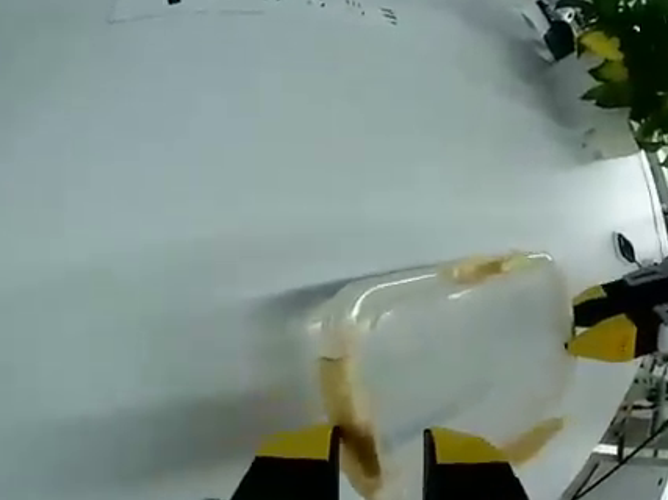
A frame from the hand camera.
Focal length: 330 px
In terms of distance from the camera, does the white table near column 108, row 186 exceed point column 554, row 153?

No.

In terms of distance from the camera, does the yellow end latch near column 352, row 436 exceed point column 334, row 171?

No.

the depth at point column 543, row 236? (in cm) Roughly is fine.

I'd say 32 cm.

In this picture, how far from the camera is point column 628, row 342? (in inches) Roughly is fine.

Looks like 5 in.

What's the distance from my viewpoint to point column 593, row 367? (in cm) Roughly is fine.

Point column 593, row 367 sits about 33 cm away.

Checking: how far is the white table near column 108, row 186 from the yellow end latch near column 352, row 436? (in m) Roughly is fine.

0.18 m or so.

